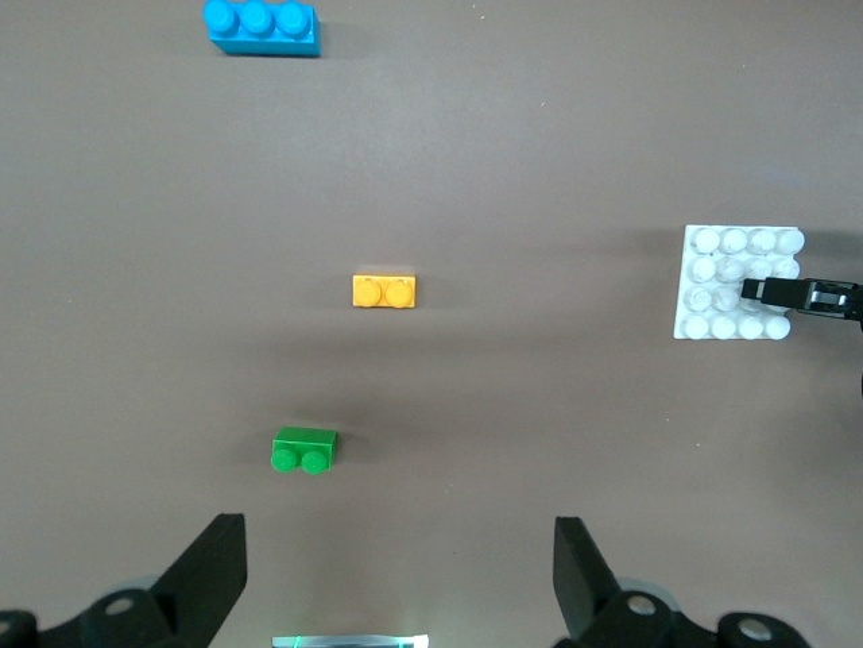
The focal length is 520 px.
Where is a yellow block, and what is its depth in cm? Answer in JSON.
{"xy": [375, 290], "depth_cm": 51.9}
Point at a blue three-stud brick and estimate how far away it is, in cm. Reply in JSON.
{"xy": [244, 27], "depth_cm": 46.7}
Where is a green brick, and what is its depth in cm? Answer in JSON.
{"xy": [306, 448], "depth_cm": 56.0}
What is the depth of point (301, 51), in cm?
50.1
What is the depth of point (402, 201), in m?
0.548
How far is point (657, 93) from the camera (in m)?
0.537
